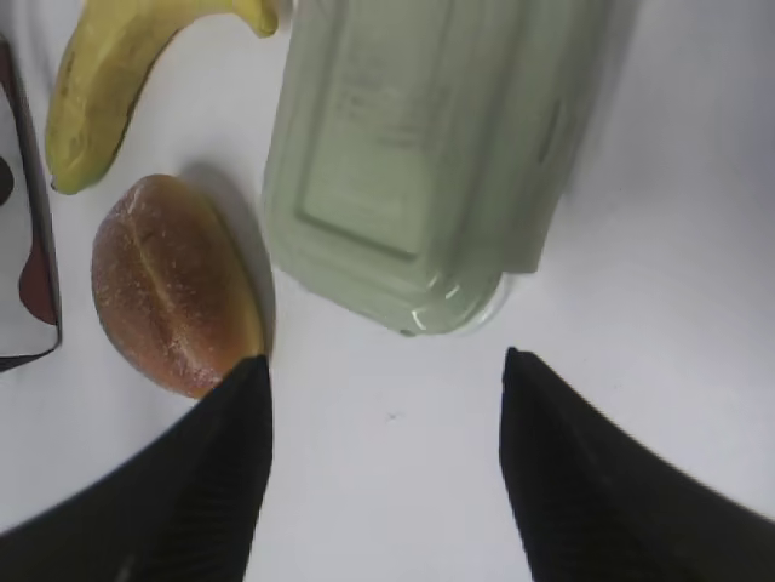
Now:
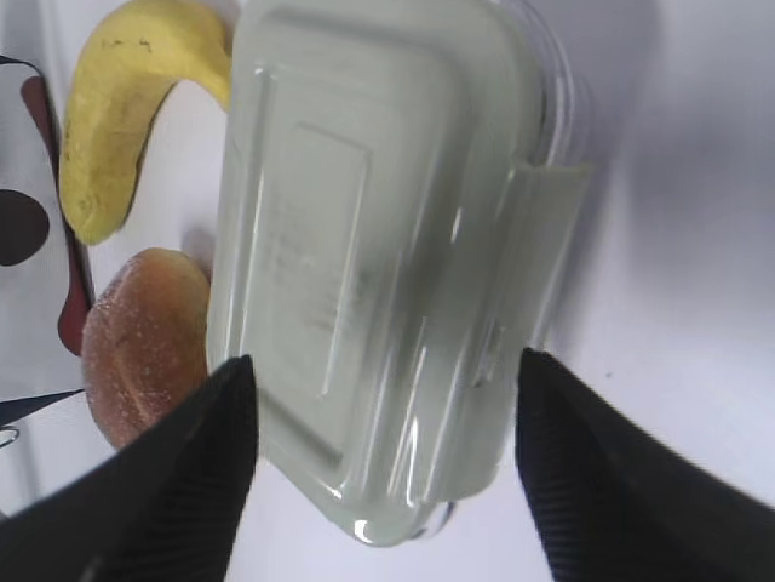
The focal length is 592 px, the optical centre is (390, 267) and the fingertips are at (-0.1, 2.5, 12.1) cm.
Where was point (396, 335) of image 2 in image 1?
[475, 134]
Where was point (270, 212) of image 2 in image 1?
[348, 59]
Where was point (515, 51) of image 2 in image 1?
out of view
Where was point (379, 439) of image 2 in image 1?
[456, 226]
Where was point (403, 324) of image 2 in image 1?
[482, 122]
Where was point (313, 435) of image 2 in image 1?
[386, 247]
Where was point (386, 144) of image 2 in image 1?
out of view
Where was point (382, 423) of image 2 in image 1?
[459, 213]
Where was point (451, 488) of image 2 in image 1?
[515, 258]
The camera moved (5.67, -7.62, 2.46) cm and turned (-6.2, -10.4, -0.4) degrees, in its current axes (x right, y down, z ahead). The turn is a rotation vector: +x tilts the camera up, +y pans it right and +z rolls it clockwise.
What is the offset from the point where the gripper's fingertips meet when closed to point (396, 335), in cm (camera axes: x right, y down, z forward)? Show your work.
In image 1: (475, 134)
Lens distortion: small
Corrected for the turn = (475, 134) rotated by (6.2, 10.4, 0.4) degrees = (595, 58)
Parallax in y = 58 − 335 = -277 px
Pixels from centre = 58 − 267 = -209 px
Depth = (focal length × move down − pixels from centre × move ahead) ÷ parallax = (592 × (-7.62) − (-209) × 2.46) ÷ (-277) = (-4511.04 − (-514.14)) ÷ (-277) = -3996.9 ÷ (-277) = 14.4 cm
Right of the camera = (x − centre x) × depth ÷ focal length = (396 − 390) × 14.4 ÷ 592 = 0.1 cm
Down from the camera = (y − centre y) × depth ÷ focal length = (335 − 267) × 14.4 ÷ 592 = 1.7 cm
Offset = (right, down, depth) − fingertips = (0.1, 1.7, 14.4) − (-0.1, 2.5, 12.1) = (0.2, -0.8, 2.3) cm
Between the fingers? no
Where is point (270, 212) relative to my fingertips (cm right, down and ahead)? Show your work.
In image 1: (348, 59)
Lens distortion: small
Corrected for the turn = (348, 59) rotated by (6.2, 10.4, 0.4) degrees = (458, -17)
Parallax in y = -17 − 212 = -229 px
Pixels from centre = -17 − 267 = -284 px
Depth = (focal length × move down − pixels from centre × move ahead) ÷ parallax = (592 × (-7.62) − (-284) × 2.46) ÷ (-229) = (-4511.04 − (-698.64)) ÷ (-229) = -3812.4 ÷ (-229) = 16.6 cm
Right of the camera = (x − centre x) × depth ÷ focal length = (270 − 390) × 16.6 ÷ 592 = -3.4 cm
Down from the camera = (y − centre y) × depth ÷ focal length = (212 − 267) × 16.6 ÷ 592 = -1.5 cm
Offset = (right, down, depth) − fingertips = (-3.4, -1.5, 16.6) − (-0.1, 2.5, 12.1) = (-3.3, -4.0, 4.5) cm
Between the fingers? no
